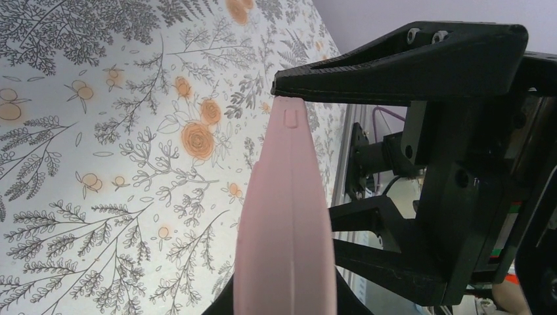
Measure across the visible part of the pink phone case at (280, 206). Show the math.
True span ≈ 2.0 cm
Opposite edges: (244, 206), (326, 206)
Span in pixels = 326 - 244 = 82 px
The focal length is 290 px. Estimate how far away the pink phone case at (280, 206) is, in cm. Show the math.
Depth = focal length × true span / span in pixels = 290 × 2.0 / 82 = 7.1 cm
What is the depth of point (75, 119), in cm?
20.1
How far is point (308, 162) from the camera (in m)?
0.076
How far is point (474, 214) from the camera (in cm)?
11.1
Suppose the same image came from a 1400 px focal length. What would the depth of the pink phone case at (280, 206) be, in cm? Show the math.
Depth = focal length × true span / span in pixels = 1400 × 2.0 / 82 = 34.1 cm
